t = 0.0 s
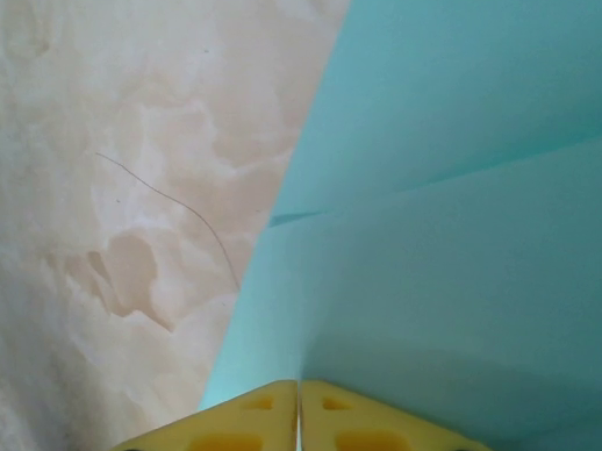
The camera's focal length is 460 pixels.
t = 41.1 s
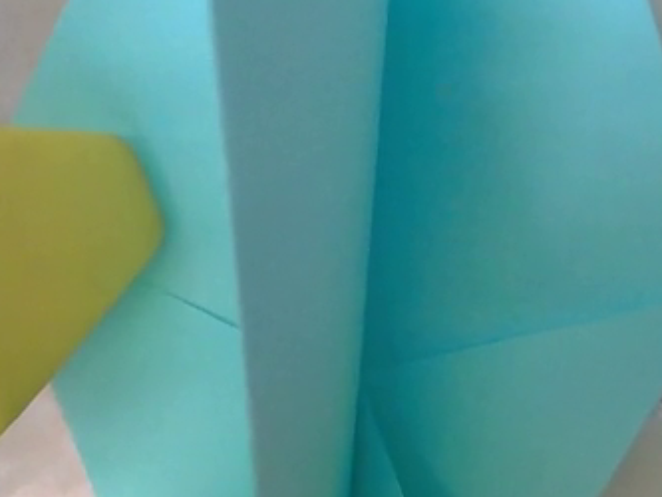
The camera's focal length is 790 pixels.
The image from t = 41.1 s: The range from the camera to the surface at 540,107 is 3.7 in.
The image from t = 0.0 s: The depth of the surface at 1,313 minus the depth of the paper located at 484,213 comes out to 6.0 in.
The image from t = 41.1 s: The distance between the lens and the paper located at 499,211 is 3.7 in.
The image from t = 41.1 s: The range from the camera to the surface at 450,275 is 3.8 in.
